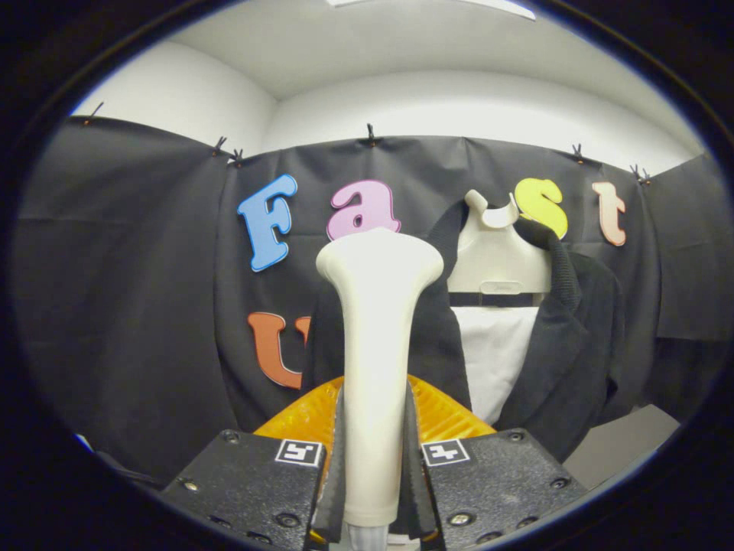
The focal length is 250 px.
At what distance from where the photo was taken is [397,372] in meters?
0.11

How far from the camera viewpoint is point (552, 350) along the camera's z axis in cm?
18.3

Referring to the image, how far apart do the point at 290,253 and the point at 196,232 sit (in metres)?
0.37

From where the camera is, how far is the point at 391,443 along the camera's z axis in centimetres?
8.7

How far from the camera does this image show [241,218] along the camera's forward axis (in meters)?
0.79

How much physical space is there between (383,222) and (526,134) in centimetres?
73.4

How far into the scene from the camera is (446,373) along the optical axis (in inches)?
8.02

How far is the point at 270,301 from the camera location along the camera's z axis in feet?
2.47

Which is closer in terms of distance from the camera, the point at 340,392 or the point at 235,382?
the point at 340,392

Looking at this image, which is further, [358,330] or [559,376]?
[559,376]

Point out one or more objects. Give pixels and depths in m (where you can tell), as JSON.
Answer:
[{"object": "garment steamer", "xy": [378, 359], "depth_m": 0.113}, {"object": "cream hanger form", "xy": [498, 256]}, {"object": "white panel", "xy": [495, 359], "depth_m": 0.210}, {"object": "dark jacket", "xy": [562, 345], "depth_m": 0.180}]

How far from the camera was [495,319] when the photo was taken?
21.6cm

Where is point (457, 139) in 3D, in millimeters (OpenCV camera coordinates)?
(312, -553, 698)

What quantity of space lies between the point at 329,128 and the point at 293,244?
67.7 centimetres

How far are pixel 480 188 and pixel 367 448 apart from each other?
790mm

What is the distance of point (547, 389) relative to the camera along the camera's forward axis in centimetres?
17.3

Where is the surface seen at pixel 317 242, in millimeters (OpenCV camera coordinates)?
(-150, -116, 733)

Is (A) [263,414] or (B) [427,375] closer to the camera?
(B) [427,375]
